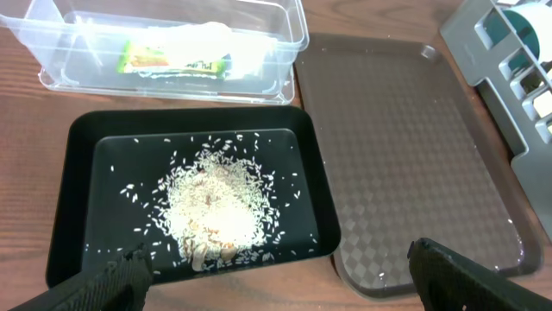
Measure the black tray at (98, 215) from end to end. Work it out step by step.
Actual size ≈ 27.0 cm
Edges: (59, 199), (328, 191)
Size in the image = √((328 − 59)² + (199 − 191)²) = 269 px
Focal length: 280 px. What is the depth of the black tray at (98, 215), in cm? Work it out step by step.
Depth = focal length × actual size / size in the image = 280 × 27.0 / 269 = 28.1 cm
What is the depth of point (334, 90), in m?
0.44
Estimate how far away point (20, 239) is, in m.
0.27
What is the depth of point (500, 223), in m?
0.39
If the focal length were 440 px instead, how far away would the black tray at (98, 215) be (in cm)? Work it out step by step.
Depth = focal length × actual size / size in the image = 440 × 27.0 / 269 = 44.2 cm
